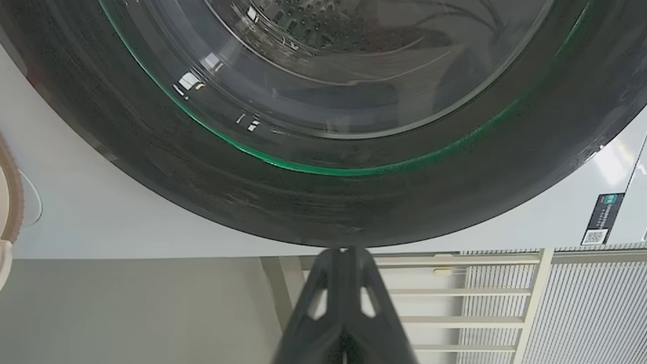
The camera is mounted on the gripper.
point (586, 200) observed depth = 15.4 in.
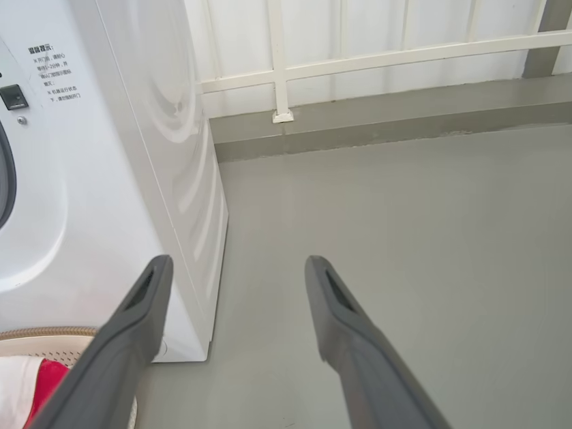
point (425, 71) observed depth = 47.6 in.
